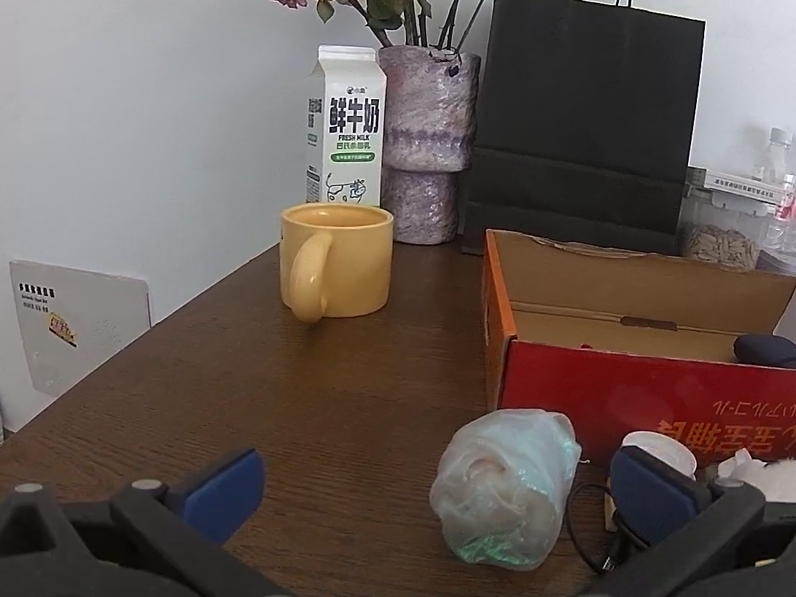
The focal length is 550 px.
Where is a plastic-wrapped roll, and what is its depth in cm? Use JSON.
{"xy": [504, 487], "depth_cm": 19.4}
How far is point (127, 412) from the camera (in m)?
0.285
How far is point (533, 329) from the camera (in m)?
0.453
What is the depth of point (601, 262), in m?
0.471
